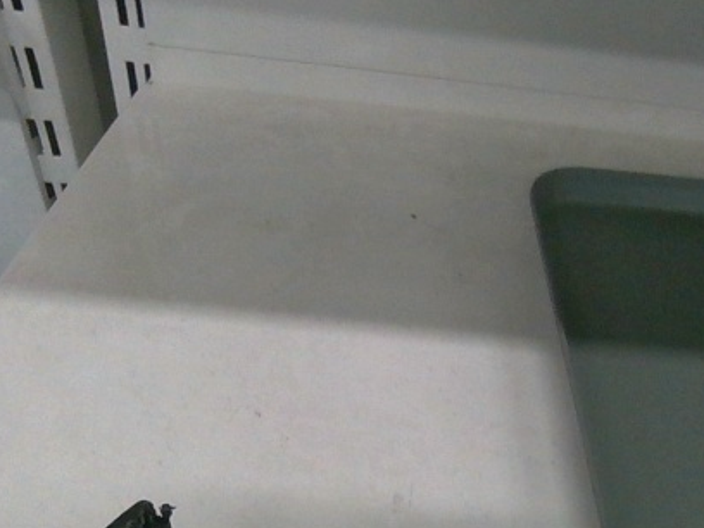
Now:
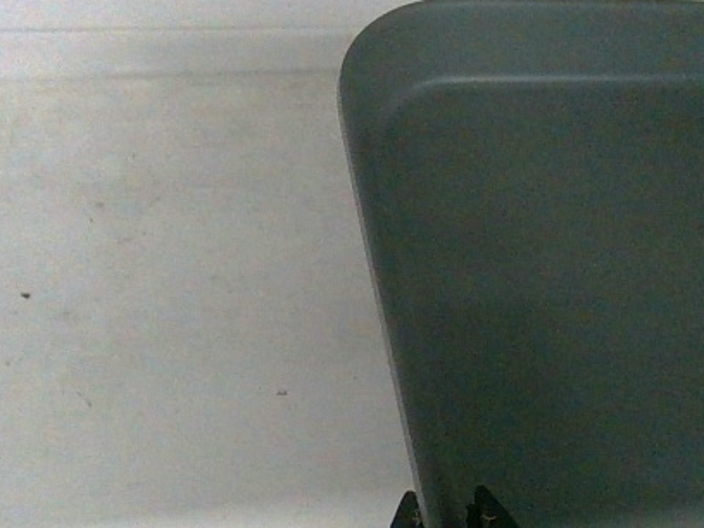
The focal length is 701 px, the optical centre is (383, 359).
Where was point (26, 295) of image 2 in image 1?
[414, 216]
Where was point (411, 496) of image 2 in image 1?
on the gripper
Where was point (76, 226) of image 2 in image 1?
[439, 187]
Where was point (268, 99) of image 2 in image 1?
[554, 138]
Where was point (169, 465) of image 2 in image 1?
[515, 309]
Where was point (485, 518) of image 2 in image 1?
on the gripper
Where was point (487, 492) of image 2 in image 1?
on the gripper
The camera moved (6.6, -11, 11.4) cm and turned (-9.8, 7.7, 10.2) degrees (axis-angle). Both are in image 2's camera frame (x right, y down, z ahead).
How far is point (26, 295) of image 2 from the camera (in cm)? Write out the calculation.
In image 1: (414, 216)
Lens distortion: small
Corrected for the turn = (414, 216) rotated by (9.8, -7.7, -10.2) degrees = (281, 90)
Shift in x = 281 - 26 = 255 px
Pixels from centre = 281 - 383 = -102 px
Depth = (focal length × move right - pixels from centre × move ahead) / shift = (701 × 6.6 - (-102) × 11.4) / 255 = (4626.6 - (-1162.8)) / 255 = 5789.4 / 255 = 22.7 cm
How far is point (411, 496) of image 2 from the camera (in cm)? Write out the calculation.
In image 1: it moves with the camera, so can't triangulate
Depth by eye ≈ 9.1 cm
